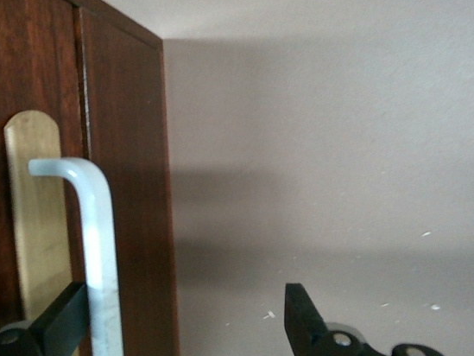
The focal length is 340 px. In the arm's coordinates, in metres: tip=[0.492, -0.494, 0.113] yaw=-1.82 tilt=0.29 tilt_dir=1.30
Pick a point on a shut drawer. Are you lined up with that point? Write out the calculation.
Shut drawer: at (32, 136)
Going straight down, the gripper lands at: (237, 235)
Error right in the picture ≈ -0.059 m
Error up in the picture ≈ 0.081 m
Picture right, in the arm's axes = (cos(yaw), sin(yaw)) = (cos(-1.82), sin(-1.82)) = (-0.247, -0.969)
Picture up, in the arm's axes = (-sin(yaw), cos(yaw)) = (0.969, -0.247)
Move = error right × picture right + error up × picture up = -0.059 × (-0.247, -0.969) + 0.081 × (0.969, -0.247) = (0.093, 0.037) m
Target = tip + move = (0.492, -0.494) + (0.093, 0.037) = (0.585, -0.457) m
Distance to move = √(0.093² + 0.037²) = 0.100 m
Lined up (within 0.02 m)? 0.100 ≥ 0.02, so no
